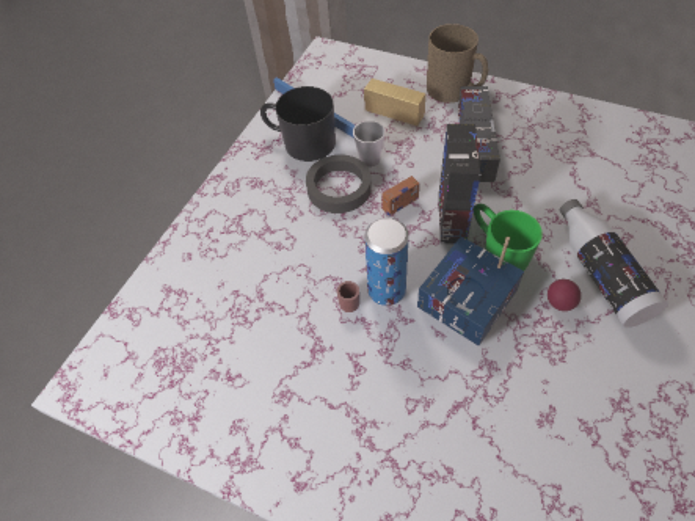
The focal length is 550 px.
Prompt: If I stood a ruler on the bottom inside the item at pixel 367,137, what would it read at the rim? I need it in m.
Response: 0.061 m

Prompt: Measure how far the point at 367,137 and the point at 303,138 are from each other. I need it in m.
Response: 0.106 m

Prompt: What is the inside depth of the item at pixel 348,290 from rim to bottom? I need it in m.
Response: 0.032 m

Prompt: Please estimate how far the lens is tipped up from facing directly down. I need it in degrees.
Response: 34°

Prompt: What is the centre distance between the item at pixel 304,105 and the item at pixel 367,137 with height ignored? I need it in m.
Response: 0.111 m

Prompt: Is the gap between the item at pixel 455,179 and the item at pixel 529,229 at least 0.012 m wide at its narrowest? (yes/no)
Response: no

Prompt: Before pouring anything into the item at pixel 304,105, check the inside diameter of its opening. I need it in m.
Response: 0.091 m

